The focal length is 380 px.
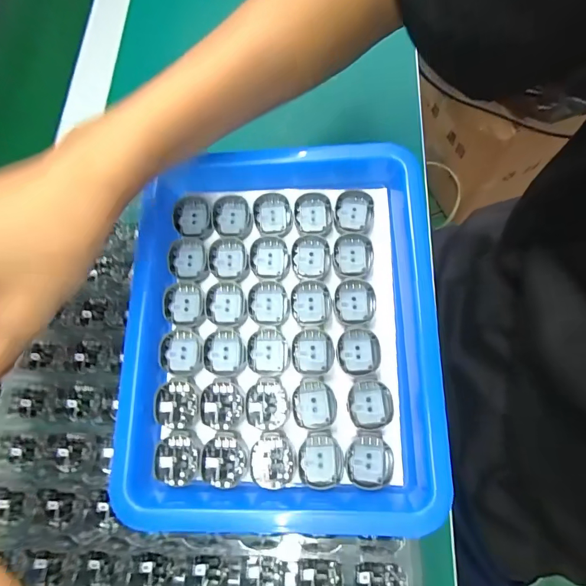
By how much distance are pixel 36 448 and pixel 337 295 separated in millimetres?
216

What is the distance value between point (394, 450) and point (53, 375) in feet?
0.735

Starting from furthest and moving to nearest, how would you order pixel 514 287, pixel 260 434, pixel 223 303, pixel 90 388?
pixel 514 287 > pixel 90 388 > pixel 223 303 > pixel 260 434

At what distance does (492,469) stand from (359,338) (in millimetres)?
215

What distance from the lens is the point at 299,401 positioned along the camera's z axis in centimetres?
21.6

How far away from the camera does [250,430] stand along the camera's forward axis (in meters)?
0.212

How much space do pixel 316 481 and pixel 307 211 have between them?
0.520ft

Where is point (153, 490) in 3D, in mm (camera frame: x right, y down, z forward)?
(-73, 103, 201)

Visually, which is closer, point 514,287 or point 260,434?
point 260,434

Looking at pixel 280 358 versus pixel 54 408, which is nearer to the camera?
pixel 280 358

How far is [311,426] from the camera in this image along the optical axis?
0.697ft

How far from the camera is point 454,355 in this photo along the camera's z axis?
1.157ft

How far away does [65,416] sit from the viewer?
0.250 metres

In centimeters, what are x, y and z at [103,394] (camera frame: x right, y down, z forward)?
(-12.7, 6.8, 25.7)

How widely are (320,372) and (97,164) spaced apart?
0.500 ft

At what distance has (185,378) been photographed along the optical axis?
0.223m

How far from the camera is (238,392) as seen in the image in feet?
0.718

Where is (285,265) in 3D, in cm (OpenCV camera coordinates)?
(-0.5, -1.7, 23.8)

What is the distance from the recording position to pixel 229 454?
21.0cm

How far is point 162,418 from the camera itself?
0.215m

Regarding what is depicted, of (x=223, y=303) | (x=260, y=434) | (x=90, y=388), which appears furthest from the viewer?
(x=90, y=388)

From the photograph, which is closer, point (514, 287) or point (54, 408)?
point (54, 408)

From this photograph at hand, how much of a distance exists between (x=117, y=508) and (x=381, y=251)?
209mm
